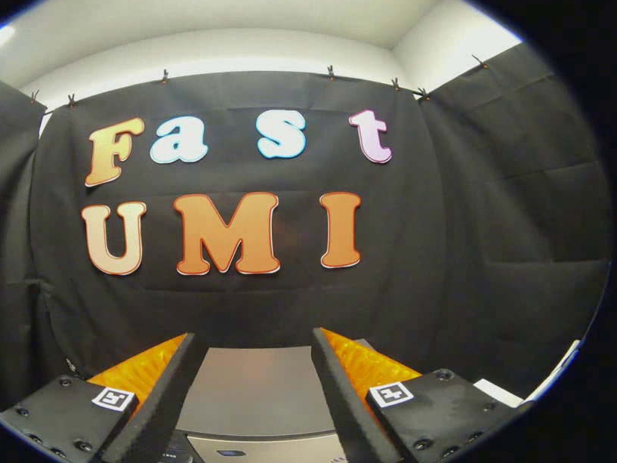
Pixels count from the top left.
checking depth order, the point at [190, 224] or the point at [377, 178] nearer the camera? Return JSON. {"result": "point at [190, 224]"}
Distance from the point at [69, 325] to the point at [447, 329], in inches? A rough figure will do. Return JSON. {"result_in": 69}
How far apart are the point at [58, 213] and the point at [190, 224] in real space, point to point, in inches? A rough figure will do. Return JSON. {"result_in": 27}
